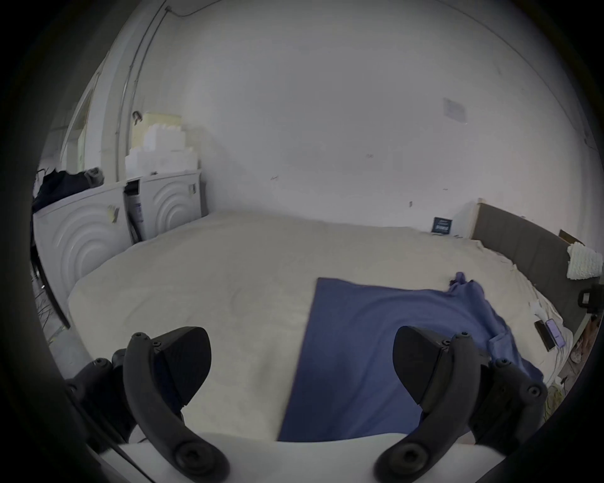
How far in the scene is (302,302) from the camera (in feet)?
1.414

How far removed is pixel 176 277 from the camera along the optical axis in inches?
18.38

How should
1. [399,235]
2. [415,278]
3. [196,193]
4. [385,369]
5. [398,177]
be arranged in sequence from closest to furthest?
[385,369] < [415,278] < [399,235] < [398,177] < [196,193]

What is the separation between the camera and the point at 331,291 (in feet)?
1.542

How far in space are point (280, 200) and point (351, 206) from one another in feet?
1.660

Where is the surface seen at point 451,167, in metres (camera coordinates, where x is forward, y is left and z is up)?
(0.916, -1.072, 0.539)

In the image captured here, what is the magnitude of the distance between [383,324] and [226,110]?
1.621m

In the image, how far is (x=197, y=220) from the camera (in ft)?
3.301

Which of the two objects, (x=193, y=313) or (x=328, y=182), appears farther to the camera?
(x=328, y=182)

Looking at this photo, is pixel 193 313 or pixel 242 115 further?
pixel 242 115

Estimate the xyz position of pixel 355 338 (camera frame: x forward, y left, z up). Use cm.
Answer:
(33.0, -11.1, -20.3)

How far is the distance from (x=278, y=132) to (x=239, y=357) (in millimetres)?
1274

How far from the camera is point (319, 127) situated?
3.363 feet

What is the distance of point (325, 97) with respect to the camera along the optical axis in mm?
937

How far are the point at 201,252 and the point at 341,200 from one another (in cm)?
91.8

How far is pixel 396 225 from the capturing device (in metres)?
1.162

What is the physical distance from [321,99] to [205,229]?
1103mm

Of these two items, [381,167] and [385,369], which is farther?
[381,167]

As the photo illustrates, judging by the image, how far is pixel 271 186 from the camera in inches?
48.81

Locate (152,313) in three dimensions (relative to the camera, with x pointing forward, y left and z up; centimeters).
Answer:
(32.0, 37.7, -17.9)

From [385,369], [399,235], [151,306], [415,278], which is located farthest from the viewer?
[399,235]

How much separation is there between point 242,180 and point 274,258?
894 millimetres

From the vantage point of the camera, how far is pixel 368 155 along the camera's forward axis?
1.036 metres
